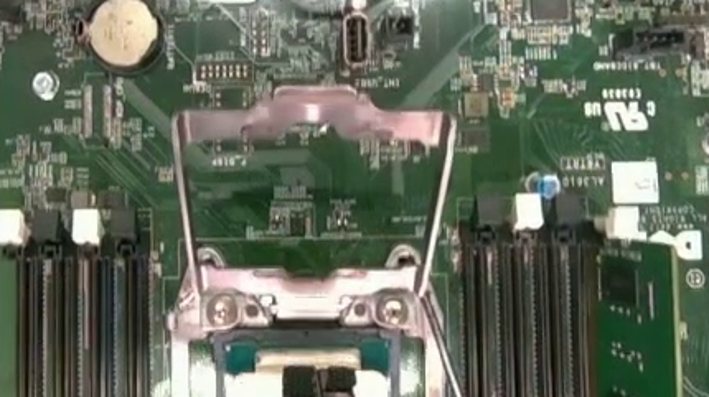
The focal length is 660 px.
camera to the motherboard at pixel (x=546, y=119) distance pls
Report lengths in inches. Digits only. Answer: 7.3
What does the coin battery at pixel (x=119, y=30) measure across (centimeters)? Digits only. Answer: 2.4
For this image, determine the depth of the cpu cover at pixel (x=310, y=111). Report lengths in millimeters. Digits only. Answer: 184
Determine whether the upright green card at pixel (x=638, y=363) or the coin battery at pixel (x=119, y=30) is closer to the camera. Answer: upright green card
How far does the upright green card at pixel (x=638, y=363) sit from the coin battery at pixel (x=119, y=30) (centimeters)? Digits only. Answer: 16.0
